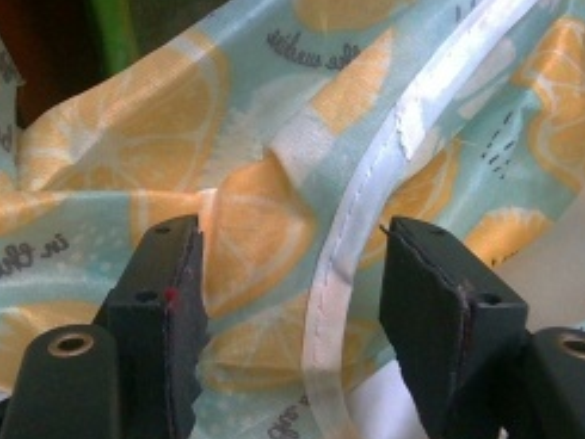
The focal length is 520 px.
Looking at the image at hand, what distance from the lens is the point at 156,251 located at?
0.278ft

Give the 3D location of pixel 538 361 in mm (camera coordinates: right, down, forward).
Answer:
(31, 18, 68)

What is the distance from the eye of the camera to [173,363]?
71 millimetres

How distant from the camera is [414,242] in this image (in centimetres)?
9.2

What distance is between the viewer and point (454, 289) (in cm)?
7.6

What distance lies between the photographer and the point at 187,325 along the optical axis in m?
0.079

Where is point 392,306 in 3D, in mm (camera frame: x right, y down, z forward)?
(18, 16, 96)

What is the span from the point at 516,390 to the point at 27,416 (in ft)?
0.203

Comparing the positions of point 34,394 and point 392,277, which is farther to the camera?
point 392,277

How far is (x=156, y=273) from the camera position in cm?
7.8

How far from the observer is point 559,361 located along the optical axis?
2.62 inches

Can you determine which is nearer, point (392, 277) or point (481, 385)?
point (481, 385)

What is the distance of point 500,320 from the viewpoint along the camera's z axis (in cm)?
7.2

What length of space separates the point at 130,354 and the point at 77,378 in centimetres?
1.1
